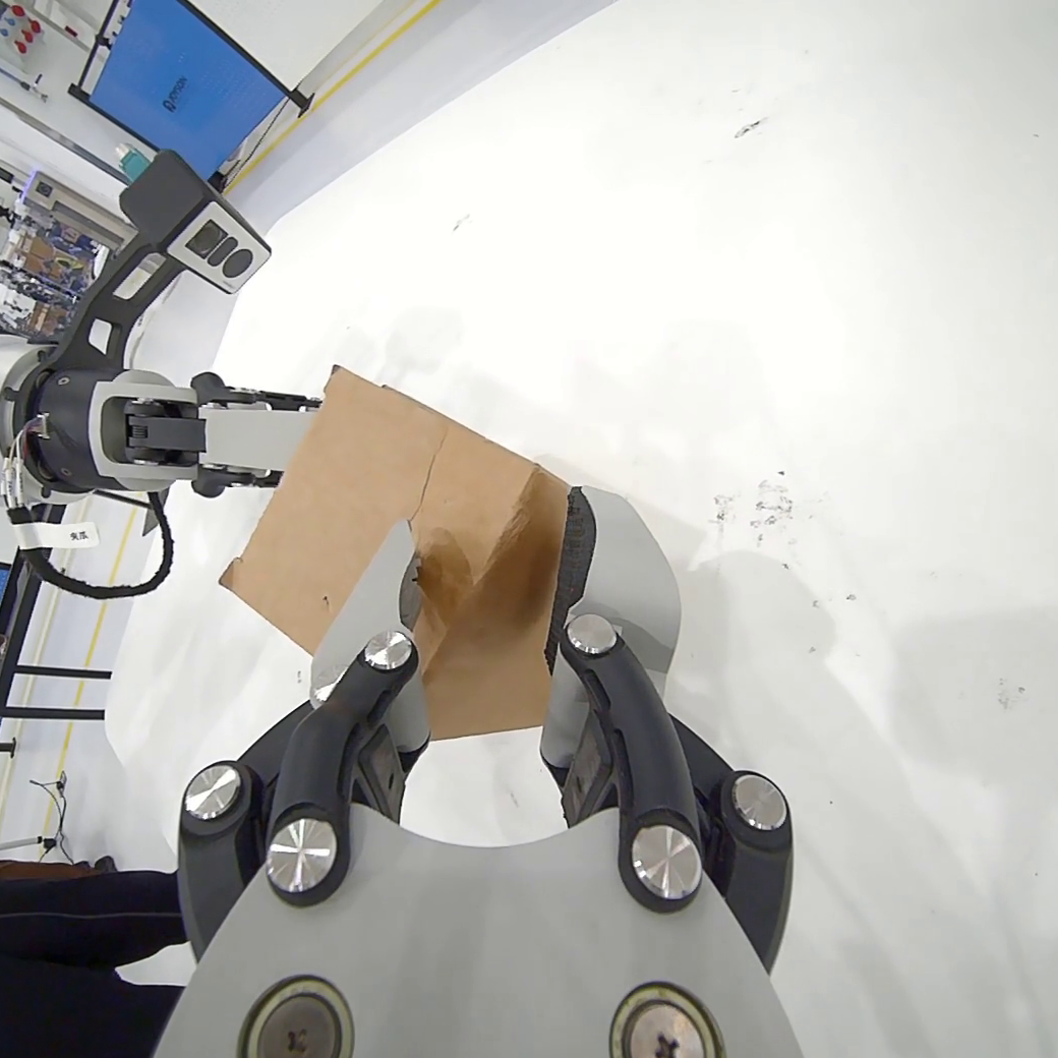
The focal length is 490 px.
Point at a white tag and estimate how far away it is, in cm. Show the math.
Location: (79, 534)
Edges: (17, 536), (98, 533)
Size in the image = √((98 - 17)² + (536 - 533)²) = 81 px
True size ≈ 3.1 cm
Depth = focal length × true size / size in the image = 490 × 3.1 / 81 = 18.8 cm
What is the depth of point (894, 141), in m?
0.15
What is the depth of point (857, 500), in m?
0.14
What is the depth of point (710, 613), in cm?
15.4
